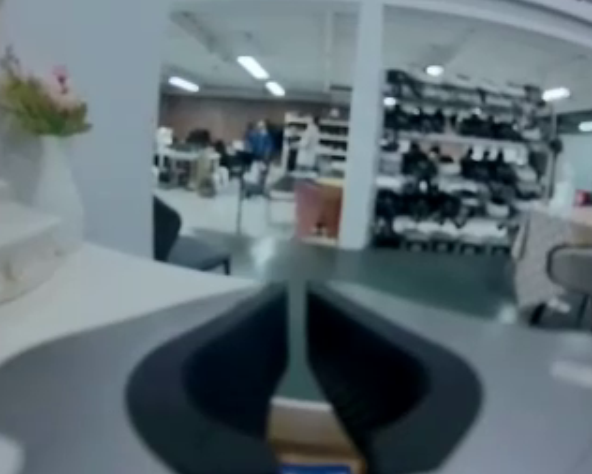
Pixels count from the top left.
Query: From where this photo was taken, how far away is point [394, 10]?
Result: Around 1.93 meters.
Query: Is point [132, 2] nearer to the camera than point [523, 118], or the other way round?
Result: Point [132, 2], by the look of it.
Query: Tell me which of point [448, 274] and point [83, 253] sits nearer to the lens.
Result: That's point [83, 253].
